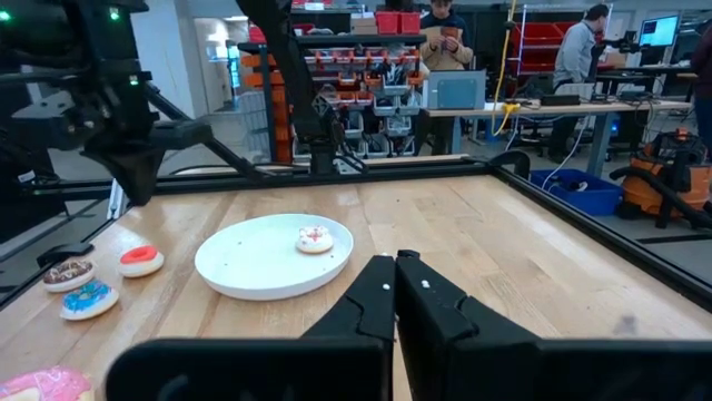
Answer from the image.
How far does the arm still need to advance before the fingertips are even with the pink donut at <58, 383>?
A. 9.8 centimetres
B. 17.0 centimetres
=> A
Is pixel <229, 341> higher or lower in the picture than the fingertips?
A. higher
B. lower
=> B
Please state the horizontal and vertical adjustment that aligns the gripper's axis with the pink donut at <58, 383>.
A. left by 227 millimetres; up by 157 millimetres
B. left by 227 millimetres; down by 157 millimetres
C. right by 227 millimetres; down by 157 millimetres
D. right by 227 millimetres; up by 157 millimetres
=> B
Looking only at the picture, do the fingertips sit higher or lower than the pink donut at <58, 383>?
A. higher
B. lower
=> A
